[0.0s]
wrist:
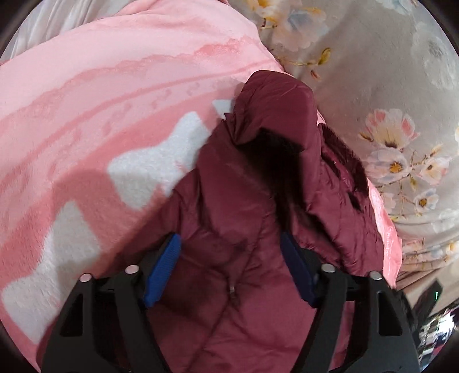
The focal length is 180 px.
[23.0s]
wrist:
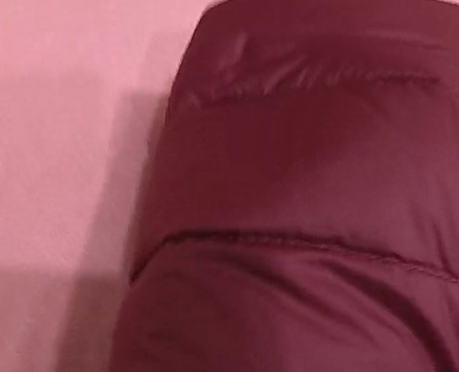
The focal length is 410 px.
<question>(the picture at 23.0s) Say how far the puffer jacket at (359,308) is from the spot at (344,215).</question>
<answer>about 22 mm</answer>
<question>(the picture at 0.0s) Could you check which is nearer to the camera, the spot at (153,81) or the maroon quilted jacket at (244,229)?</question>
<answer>the maroon quilted jacket at (244,229)</answer>
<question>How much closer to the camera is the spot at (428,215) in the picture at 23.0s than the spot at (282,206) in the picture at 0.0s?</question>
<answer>87 mm</answer>
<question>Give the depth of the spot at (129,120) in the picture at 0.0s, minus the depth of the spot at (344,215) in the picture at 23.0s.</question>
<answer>38 mm</answer>
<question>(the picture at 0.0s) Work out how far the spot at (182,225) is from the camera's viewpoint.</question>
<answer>about 118 mm</answer>
